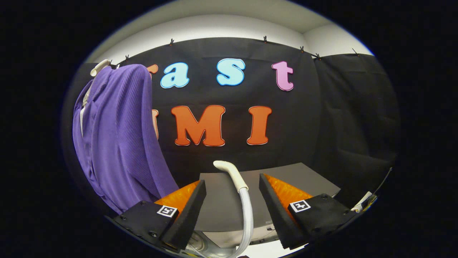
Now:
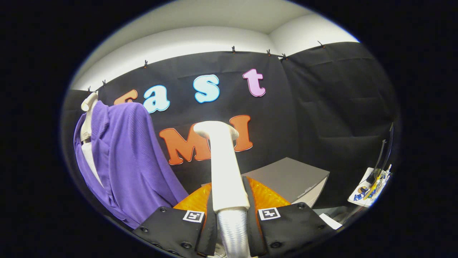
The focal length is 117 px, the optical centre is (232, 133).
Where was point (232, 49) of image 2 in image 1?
[264, 39]
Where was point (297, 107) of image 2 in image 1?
[322, 111]
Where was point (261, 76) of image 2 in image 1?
[291, 71]
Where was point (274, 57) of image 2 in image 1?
[308, 55]
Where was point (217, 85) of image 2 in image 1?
[242, 70]
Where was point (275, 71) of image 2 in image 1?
[307, 69]
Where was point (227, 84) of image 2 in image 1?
[253, 71]
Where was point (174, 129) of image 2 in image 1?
[187, 107]
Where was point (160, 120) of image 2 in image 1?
[175, 97]
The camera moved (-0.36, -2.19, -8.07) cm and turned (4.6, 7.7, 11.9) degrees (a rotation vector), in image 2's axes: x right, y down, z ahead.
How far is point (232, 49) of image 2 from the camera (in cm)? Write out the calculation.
Match in image 1: (264, 39)
Lens distortion: too large to triangulate
Estimated depth ~ 93.7 cm
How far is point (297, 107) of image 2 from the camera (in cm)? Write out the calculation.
Match in image 1: (322, 111)
Lens distortion: too large to triangulate
Estimated depth ~ 105.2 cm
